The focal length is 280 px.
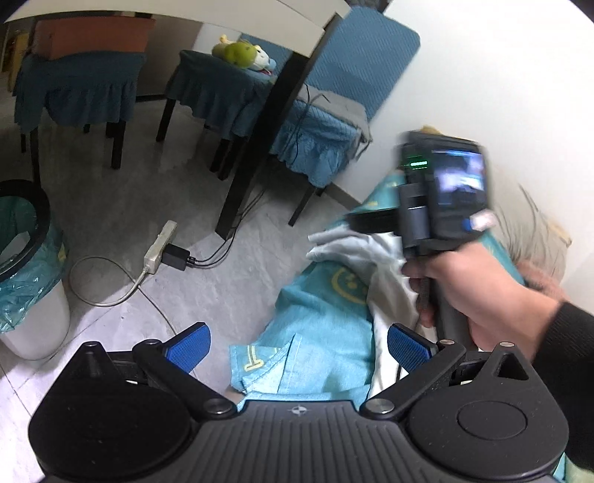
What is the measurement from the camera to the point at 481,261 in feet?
0.643

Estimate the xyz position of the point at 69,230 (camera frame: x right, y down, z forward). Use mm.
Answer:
(-653, -81, 577)

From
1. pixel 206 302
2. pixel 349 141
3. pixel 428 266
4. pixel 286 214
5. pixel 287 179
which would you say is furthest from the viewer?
pixel 287 179

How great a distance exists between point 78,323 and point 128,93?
2.145ft

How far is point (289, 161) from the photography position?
87.8 centimetres

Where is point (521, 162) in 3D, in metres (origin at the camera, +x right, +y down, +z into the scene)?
(0.950, -0.414, 0.856)

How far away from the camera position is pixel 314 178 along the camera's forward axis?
890 millimetres

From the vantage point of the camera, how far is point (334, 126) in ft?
2.533

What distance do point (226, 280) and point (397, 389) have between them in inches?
27.88

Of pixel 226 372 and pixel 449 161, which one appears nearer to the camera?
pixel 449 161

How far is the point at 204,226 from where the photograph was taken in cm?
82.6

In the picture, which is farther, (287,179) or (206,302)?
(287,179)

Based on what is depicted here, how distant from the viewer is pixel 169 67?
1118 millimetres

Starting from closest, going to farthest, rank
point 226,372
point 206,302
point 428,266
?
1. point 428,266
2. point 226,372
3. point 206,302

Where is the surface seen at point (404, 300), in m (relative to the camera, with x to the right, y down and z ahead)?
(0.126, 0.050, 0.319)

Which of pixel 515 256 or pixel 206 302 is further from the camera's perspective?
pixel 515 256

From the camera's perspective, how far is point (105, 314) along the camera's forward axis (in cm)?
51.1

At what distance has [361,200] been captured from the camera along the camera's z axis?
128.1cm

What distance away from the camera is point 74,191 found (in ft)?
2.150

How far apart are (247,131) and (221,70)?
24.9cm

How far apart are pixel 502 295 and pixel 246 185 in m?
0.662

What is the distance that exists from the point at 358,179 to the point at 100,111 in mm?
1093

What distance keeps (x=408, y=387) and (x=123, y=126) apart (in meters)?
1.008
